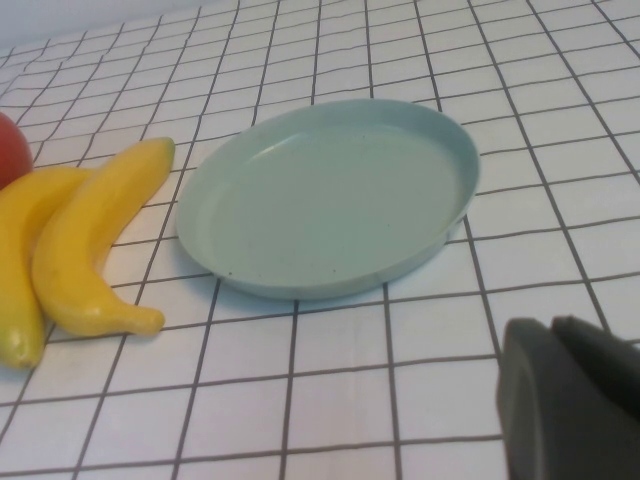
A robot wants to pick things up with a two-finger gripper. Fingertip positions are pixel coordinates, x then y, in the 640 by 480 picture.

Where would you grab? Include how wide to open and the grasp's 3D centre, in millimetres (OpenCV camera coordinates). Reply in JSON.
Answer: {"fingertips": [[410, 211], [494, 245]], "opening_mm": 60, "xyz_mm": [78, -15, 358]}

